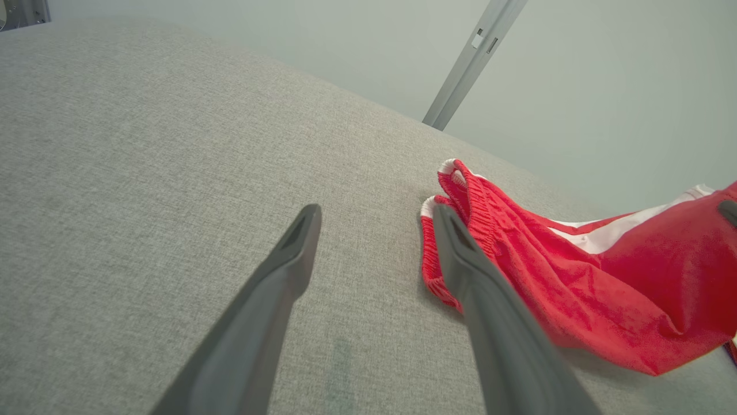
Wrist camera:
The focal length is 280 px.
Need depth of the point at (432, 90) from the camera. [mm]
704 millimetres
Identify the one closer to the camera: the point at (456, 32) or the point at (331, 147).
the point at (331, 147)
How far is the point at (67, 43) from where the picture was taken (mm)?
241 millimetres
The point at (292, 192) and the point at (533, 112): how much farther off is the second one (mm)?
518 millimetres
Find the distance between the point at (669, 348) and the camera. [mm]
189 millimetres
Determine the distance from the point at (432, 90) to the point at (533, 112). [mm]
273 millimetres
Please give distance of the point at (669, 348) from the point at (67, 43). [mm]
562 millimetres
